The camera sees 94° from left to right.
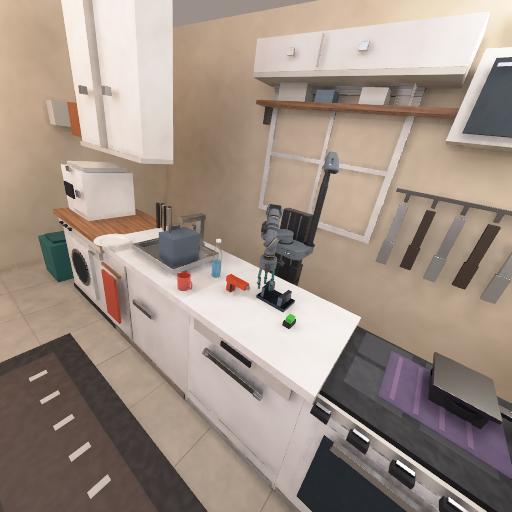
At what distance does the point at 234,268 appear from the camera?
69.72 inches

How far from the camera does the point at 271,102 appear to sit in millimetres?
2404

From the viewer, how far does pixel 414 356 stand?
126.8 cm

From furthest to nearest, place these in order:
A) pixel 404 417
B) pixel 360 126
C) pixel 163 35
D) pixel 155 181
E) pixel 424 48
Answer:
pixel 155 181 → pixel 360 126 → pixel 163 35 → pixel 424 48 → pixel 404 417

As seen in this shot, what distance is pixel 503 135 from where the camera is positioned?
4.718 feet

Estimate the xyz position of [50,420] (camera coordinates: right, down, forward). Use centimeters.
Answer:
(-129.1, 103.4, 150.2)

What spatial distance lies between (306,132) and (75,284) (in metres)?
3.003

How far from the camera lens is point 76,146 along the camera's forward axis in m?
2.935

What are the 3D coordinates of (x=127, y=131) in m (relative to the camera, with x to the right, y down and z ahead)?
(-1.032, -1.000, 1.920)

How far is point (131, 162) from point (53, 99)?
3.374ft

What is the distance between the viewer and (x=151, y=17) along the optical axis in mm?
1601

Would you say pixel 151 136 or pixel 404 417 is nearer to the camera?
pixel 404 417

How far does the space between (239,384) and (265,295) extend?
50.8 cm

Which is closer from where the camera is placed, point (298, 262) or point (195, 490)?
point (195, 490)

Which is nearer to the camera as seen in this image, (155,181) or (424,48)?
(424,48)

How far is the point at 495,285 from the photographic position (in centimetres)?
181.4

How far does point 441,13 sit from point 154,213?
4.017m

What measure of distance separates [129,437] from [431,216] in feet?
8.788

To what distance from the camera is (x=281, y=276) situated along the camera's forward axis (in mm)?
2113

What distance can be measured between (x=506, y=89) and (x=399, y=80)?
2.054ft

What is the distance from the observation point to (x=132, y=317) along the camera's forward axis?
1.947 metres

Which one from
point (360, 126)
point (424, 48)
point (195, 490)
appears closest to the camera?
point (195, 490)

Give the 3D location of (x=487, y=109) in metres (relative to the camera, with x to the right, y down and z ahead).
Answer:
(1.403, -0.888, 1.449)
